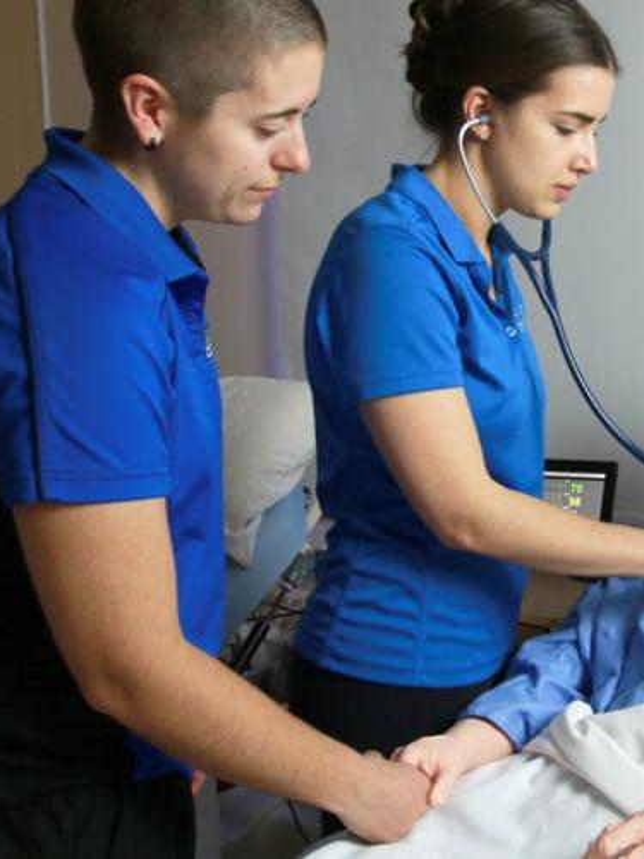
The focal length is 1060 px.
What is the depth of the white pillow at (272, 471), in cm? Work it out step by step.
Edge pixels: (242, 376), (248, 565)
Physical span ≈ 38.4 cm
Span in pixels = √((248 - 242)² + (565 - 376)²) = 189 px
Distance from the camera = focal length · physical span / span in pixels = 1060 · 38.4 / 189 = 215.4 cm
